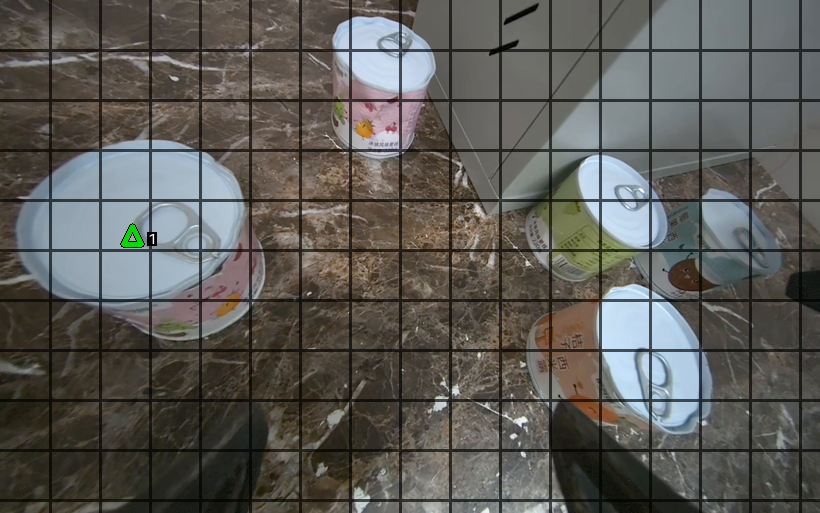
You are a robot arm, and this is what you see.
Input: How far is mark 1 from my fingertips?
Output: Measured at the fingertips, my distance to mark 1 is 12.7 centimetres.
